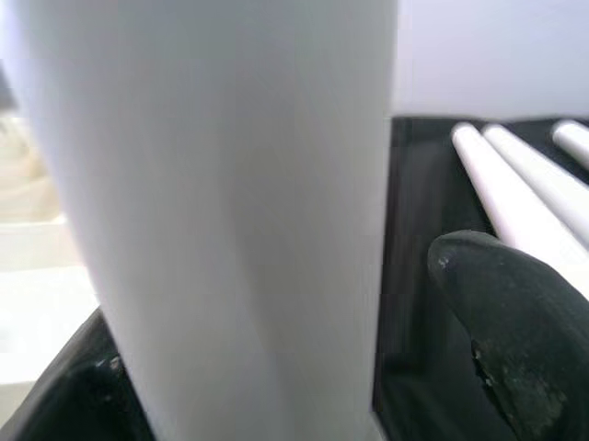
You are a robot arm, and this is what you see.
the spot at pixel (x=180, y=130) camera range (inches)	2.9
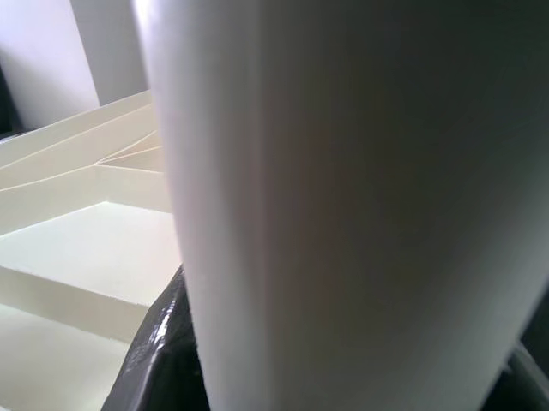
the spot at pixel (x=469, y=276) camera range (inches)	2.6
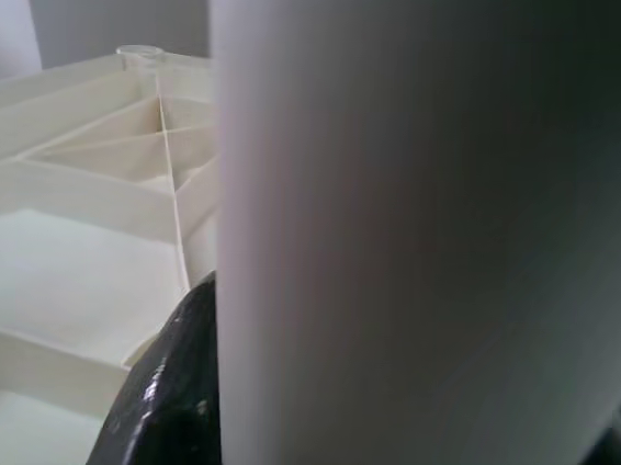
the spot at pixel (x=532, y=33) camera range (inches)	1.8
